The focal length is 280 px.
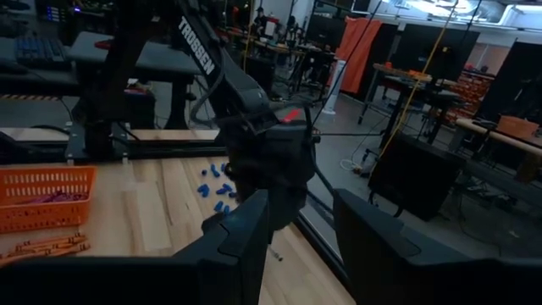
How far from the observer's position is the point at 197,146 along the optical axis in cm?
77.8

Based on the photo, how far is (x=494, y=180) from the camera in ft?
7.62

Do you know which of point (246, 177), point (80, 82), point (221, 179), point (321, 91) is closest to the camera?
point (246, 177)

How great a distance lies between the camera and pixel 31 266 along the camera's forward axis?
0.117 ft

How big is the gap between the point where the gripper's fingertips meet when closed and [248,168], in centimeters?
27.5

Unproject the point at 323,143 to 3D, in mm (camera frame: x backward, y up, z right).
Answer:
(-3407, 122, 618)

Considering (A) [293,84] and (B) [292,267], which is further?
(A) [293,84]

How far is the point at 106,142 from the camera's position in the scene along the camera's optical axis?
2.073 ft

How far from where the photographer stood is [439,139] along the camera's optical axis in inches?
120.79

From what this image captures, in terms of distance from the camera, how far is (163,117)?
304.3 cm

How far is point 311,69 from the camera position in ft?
15.99

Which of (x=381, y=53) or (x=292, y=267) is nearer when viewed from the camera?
(x=292, y=267)

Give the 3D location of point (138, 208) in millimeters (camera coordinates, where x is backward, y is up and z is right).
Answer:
(-528, -106, -259)

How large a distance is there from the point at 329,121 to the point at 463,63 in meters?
2.15

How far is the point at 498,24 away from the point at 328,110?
10.464 ft

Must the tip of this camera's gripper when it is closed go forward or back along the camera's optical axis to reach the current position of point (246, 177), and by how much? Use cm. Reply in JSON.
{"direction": "forward", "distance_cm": 28.1}

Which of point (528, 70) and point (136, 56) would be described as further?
point (528, 70)

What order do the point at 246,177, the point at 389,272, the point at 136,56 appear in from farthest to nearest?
the point at 136,56
the point at 246,177
the point at 389,272

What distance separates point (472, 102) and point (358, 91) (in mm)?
1895

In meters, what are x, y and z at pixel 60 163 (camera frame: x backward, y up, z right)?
(-0.600, -0.021, -0.467)

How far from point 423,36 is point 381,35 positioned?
2498 mm

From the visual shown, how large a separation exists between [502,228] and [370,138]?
1.84 meters

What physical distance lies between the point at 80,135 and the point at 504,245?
2.88m

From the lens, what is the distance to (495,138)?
2.08m

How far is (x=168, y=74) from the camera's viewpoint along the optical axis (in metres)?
1.05

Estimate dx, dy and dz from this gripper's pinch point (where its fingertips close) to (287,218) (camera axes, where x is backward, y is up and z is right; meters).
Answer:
(-0.289, -0.075, 0.010)

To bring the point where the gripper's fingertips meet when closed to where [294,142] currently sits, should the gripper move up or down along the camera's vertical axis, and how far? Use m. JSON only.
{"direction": "up", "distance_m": 0.032}
